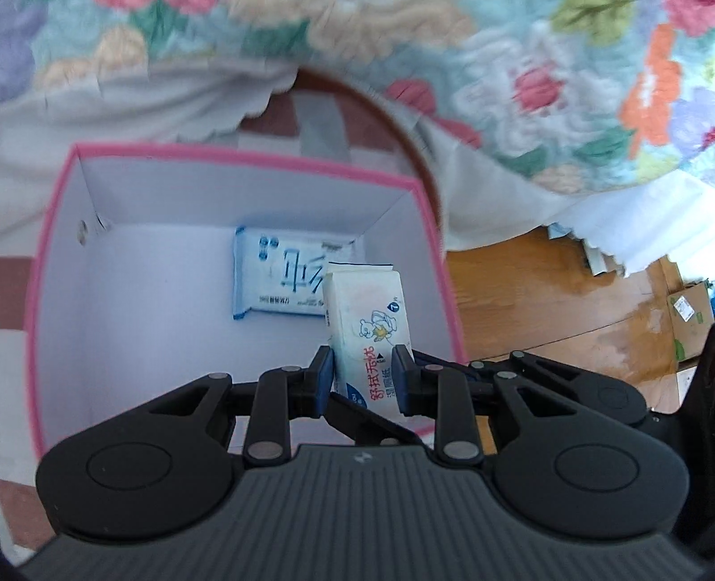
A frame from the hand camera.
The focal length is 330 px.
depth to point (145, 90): 21.0 centimetres
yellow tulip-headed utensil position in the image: Not in frame
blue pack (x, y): (286, 277)
